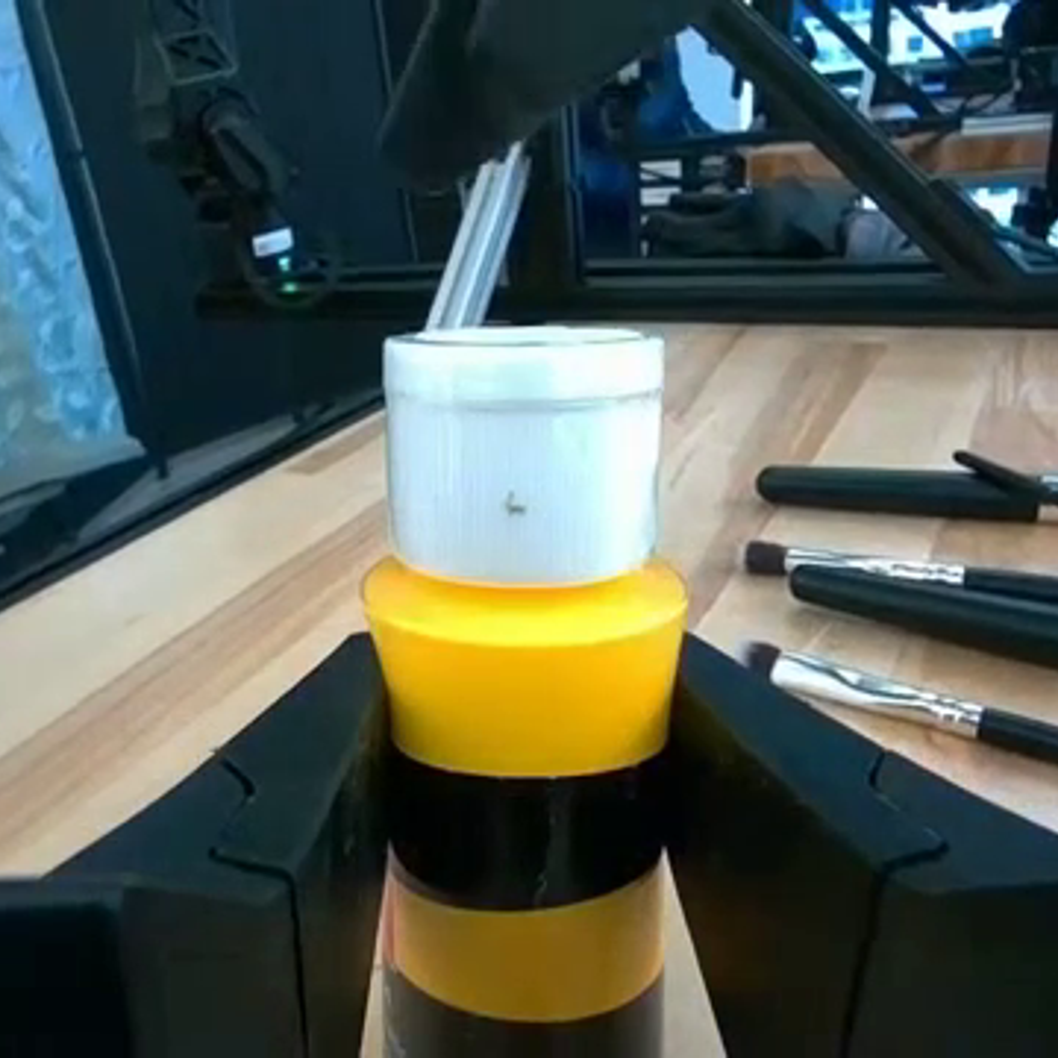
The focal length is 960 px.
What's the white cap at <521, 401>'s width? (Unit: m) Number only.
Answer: 0.025
